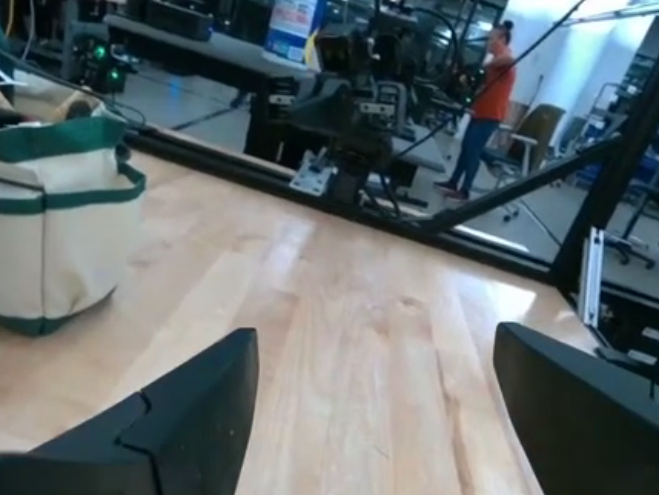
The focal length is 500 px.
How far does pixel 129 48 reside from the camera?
1.074m

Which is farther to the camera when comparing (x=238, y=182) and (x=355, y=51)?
(x=238, y=182)

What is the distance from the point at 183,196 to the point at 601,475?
2.051 ft

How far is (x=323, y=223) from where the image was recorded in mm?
704

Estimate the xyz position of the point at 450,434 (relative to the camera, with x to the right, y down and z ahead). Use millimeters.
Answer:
(91, 140, 369)

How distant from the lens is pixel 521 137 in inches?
180.32

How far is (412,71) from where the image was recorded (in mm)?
608

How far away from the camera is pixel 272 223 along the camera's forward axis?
2.123ft

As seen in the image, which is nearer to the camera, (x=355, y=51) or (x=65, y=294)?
(x=65, y=294)

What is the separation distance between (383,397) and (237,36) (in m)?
1.080

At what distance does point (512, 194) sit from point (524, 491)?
0.472 m

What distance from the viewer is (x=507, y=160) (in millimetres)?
4640

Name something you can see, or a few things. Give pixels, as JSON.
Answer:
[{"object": "person", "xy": [496, 89]}]

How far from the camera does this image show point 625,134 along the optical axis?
674 mm

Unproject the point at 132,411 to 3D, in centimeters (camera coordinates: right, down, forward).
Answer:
(-2.7, 2.3, 6.8)

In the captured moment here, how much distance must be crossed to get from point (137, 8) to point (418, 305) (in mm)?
947

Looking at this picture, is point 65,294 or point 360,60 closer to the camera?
point 65,294

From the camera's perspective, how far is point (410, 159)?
3.354 ft
